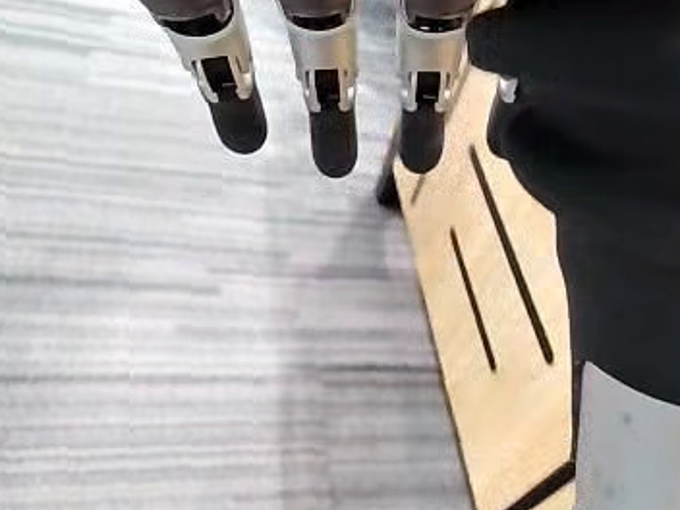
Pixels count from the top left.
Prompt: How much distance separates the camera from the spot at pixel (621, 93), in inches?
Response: That's 2.1 in.

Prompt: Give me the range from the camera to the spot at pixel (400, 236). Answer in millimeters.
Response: Roughly 981 mm.

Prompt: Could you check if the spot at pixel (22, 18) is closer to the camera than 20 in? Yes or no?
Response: no

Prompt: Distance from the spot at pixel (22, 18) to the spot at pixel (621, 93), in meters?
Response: Looks like 1.215 m.

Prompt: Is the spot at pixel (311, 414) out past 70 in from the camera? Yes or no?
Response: no

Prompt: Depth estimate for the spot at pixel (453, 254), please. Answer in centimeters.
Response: 77.3 cm or so.

